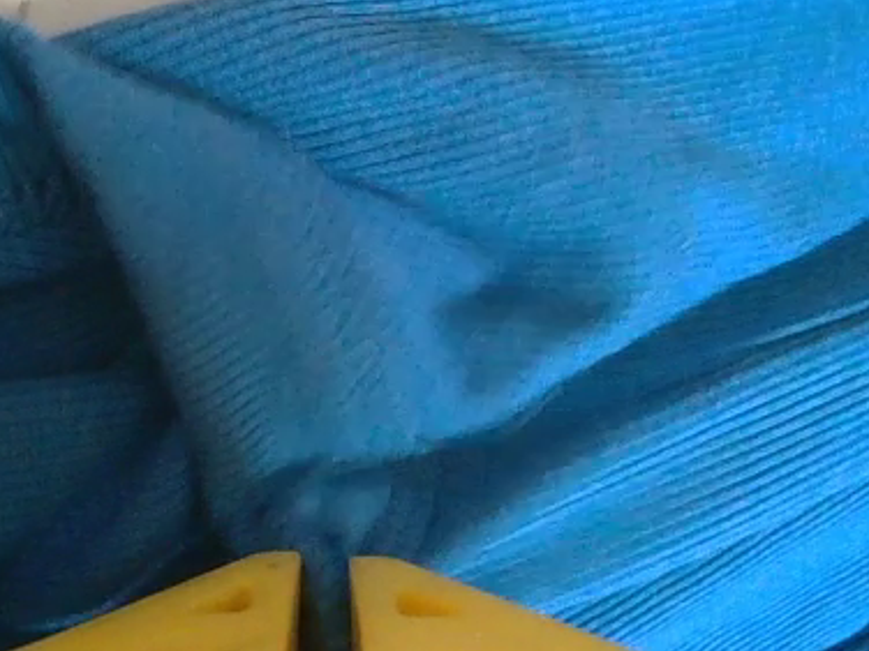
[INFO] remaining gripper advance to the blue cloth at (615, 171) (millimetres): 40
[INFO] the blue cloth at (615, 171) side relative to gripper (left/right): right
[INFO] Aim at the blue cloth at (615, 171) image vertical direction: up
